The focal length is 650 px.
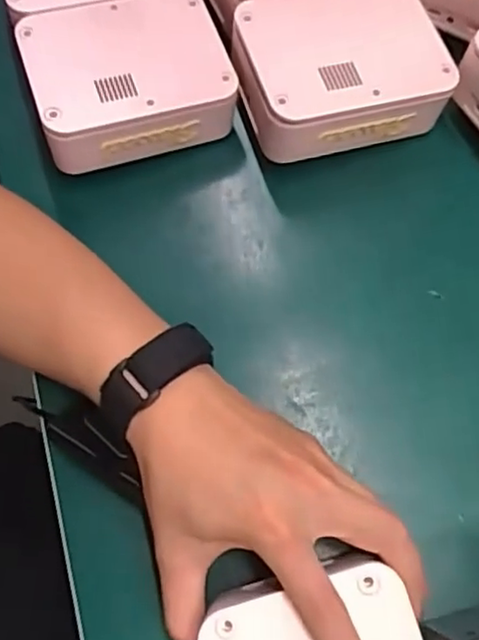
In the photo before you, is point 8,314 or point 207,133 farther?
point 207,133

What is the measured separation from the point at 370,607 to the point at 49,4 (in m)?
0.41

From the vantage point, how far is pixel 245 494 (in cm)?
29.7

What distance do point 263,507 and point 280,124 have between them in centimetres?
22.5

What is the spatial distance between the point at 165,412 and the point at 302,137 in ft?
0.63

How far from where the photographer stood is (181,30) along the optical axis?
0.43 m

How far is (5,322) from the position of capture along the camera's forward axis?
0.37m

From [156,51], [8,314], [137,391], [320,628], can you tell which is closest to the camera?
[320,628]

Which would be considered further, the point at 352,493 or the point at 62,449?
the point at 62,449

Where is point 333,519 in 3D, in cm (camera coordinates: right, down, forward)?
(4.4, 9.2, 30.5)

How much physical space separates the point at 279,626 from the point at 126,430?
116 mm

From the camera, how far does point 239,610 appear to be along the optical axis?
0.993 feet

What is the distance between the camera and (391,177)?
0.45m

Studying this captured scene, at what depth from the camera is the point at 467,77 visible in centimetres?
40.5

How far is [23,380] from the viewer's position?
3.379 feet

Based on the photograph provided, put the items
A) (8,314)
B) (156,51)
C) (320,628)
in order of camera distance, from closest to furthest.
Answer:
(320,628), (8,314), (156,51)

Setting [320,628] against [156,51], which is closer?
[320,628]

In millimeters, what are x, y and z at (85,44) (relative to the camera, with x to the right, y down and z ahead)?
(-100, -178, 416)

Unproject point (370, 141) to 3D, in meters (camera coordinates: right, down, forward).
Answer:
(0.088, -0.119, 0.432)

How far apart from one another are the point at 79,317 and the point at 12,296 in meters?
0.04

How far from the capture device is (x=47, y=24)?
421 mm

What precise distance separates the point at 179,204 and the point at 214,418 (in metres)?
0.19

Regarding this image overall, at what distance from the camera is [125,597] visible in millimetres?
383
